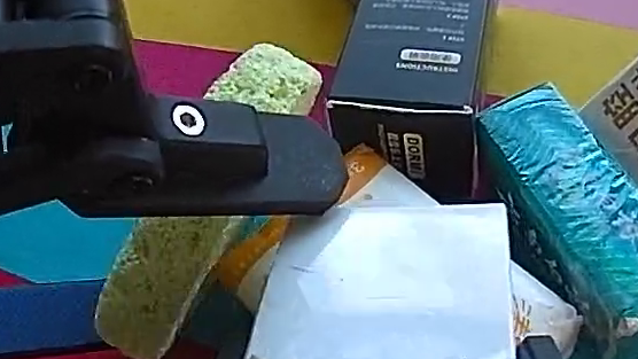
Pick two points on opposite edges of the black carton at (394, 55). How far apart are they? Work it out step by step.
Physical size ≈ 3.8 cm
Endpoints: (343, 49), (482, 66)
Size in the image = √((482 − 343)² + (66 − 49)²) = 140 px
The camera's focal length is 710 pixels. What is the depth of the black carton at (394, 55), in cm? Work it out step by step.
Distance from the camera = focal length × physical size ÷ size in the image = 710 × 3.8 ÷ 140 = 19.3 cm
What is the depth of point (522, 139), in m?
0.174
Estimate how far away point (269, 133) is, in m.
0.122
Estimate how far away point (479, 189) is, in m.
0.190
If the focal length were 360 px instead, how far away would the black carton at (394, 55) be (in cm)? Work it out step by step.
Distance from the camera = focal length × physical size ÷ size in the image = 360 × 3.8 ÷ 140 = 9.8 cm
